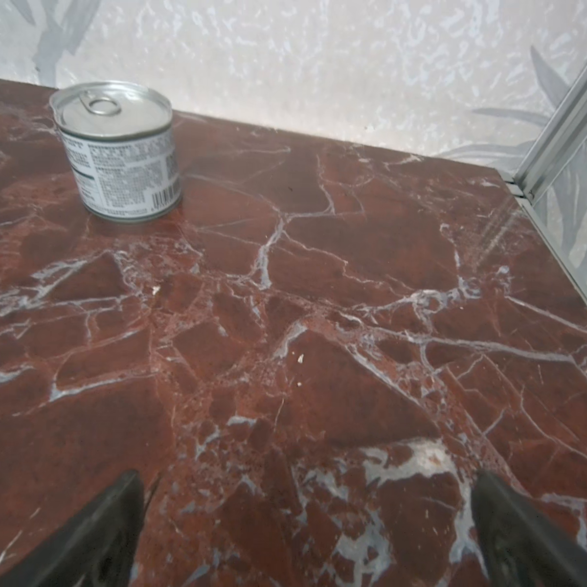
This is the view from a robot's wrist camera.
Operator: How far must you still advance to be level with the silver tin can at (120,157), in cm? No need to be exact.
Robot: 16 cm
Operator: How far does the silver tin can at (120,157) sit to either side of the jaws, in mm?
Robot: left 122 mm
